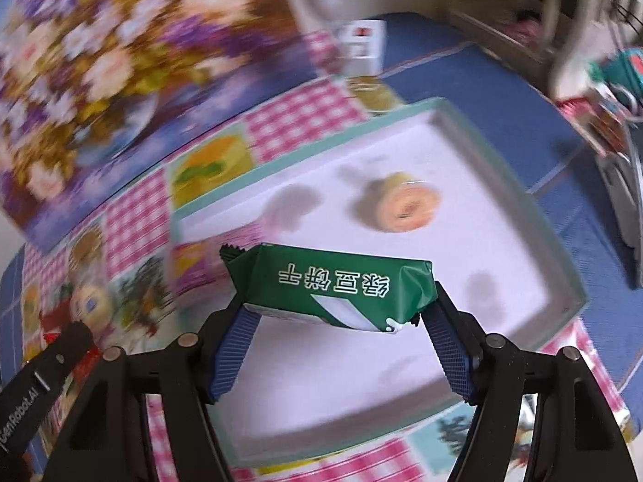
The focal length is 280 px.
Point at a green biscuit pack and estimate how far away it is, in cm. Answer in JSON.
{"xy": [334, 285], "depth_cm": 9.3}
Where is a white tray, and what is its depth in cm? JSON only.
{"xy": [559, 252], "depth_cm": 16.5}
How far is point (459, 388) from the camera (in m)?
0.07
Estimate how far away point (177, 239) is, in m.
0.23
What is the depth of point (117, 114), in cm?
26.0
